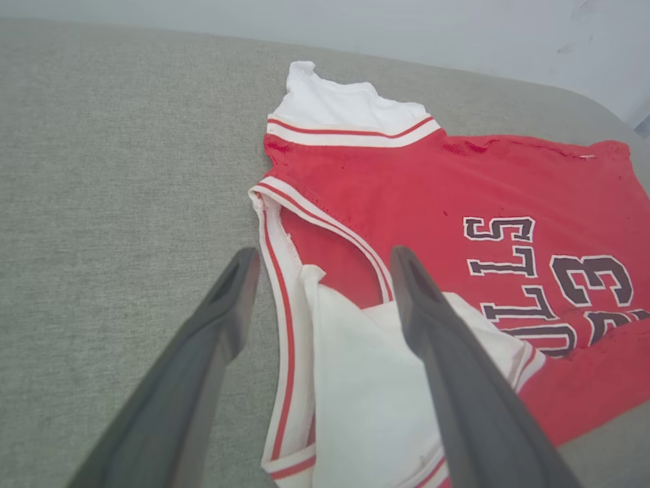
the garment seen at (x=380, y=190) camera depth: 25.9 cm
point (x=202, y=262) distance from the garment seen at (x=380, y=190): 14.1 cm
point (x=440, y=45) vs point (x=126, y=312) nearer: Point (x=126, y=312)
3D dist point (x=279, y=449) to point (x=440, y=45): 72.1 cm
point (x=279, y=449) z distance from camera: 16.2 cm
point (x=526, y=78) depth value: 73.2 cm
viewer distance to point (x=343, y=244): 22.3 cm
